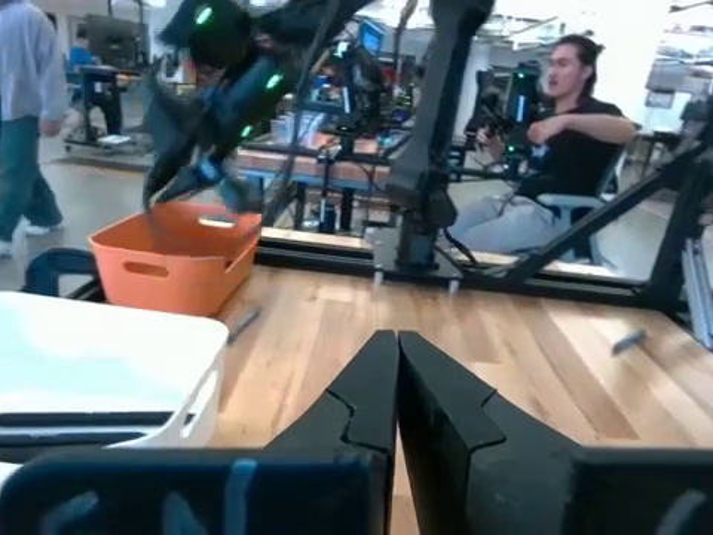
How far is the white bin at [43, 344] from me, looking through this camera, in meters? About 0.369 meters.
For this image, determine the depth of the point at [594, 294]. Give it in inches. It's roughly 27.3 inches from the lens.
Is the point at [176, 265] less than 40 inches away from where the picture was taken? yes
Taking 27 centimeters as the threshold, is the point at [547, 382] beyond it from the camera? yes
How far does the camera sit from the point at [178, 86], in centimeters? About 44.0 centimeters.
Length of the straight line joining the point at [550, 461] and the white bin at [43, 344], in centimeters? That's roughly 42.0 centimeters.
